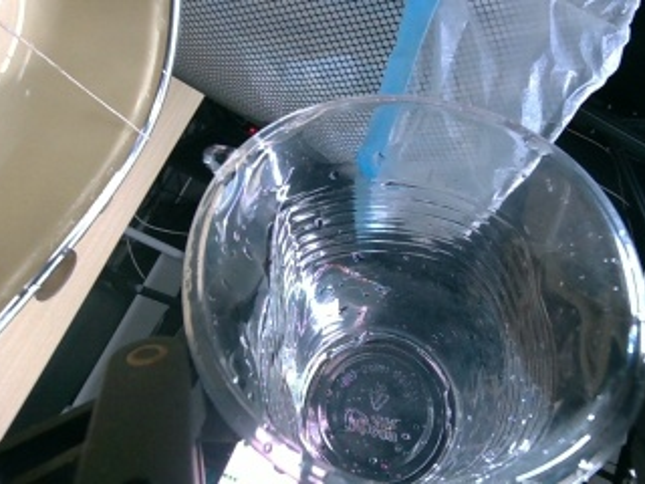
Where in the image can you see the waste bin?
(283, 39)

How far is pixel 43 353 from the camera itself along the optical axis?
17.86 inches

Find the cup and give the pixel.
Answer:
[414, 303]

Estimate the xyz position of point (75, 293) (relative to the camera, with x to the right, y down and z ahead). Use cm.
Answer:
(-24.1, 5.0, 44.7)

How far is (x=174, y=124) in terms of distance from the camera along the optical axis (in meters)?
0.445

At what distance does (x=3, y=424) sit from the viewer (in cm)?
45.9

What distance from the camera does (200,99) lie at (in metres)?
0.470

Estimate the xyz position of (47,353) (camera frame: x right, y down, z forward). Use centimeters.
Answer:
(-27.7, 11.3, 46.3)

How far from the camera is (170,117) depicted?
0.429 metres

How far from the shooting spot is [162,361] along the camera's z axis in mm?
71

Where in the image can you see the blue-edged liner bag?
(492, 61)

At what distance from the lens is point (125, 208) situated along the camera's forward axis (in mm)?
450

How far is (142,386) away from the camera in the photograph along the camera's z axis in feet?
0.215
